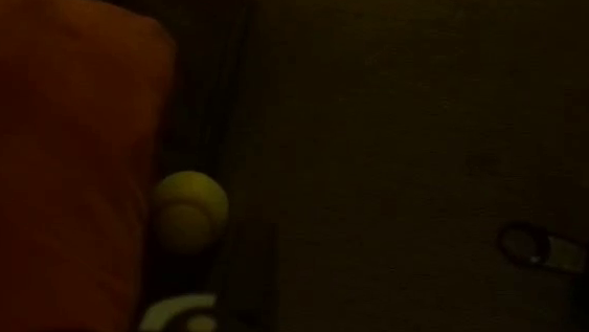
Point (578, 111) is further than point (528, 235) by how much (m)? 0.078 m
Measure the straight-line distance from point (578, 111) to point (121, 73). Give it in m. 0.294 m
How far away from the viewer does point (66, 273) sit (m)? 0.456 m
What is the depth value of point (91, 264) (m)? 0.466 m
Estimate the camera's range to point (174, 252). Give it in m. 0.571 m
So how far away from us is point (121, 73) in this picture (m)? 0.504 m
